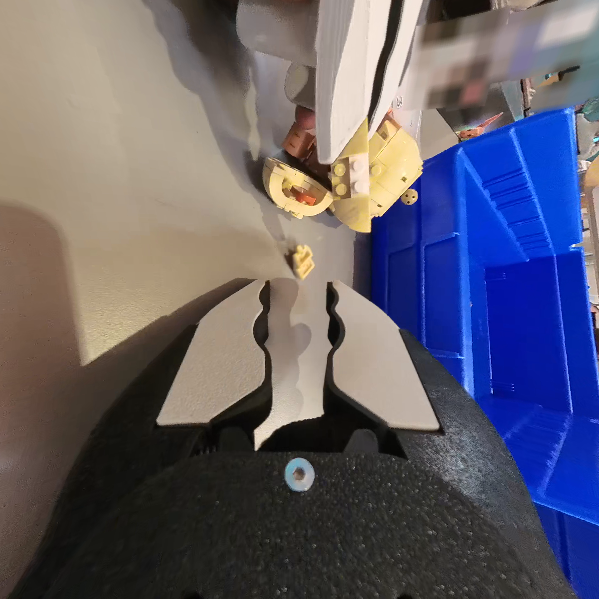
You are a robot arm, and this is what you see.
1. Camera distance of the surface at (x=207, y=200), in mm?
131
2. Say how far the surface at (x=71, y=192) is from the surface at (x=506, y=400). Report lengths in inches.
17.7
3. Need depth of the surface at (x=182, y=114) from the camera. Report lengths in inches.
5.0
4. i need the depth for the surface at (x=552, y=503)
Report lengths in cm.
11.6
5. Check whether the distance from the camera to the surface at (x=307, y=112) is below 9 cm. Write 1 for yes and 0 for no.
0
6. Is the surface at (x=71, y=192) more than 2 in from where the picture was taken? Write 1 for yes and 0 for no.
1
